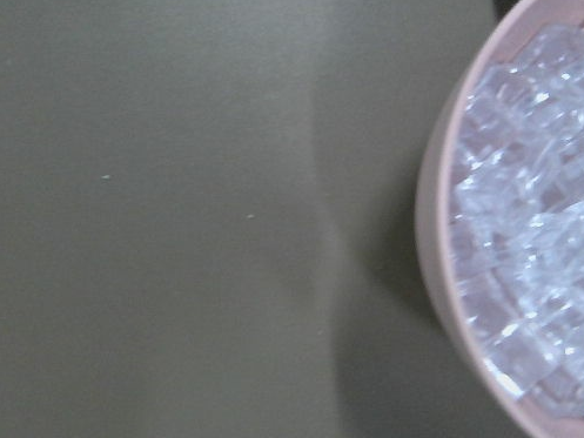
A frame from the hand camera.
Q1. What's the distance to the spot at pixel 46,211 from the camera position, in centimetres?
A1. 25 centimetres

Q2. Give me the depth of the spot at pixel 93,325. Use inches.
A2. 10 inches

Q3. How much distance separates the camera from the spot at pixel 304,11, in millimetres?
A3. 275 millimetres

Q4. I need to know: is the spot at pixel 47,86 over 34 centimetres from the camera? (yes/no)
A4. No

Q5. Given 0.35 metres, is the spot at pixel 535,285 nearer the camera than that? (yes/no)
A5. Yes

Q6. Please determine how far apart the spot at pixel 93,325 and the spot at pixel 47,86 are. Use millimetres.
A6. 114 millimetres

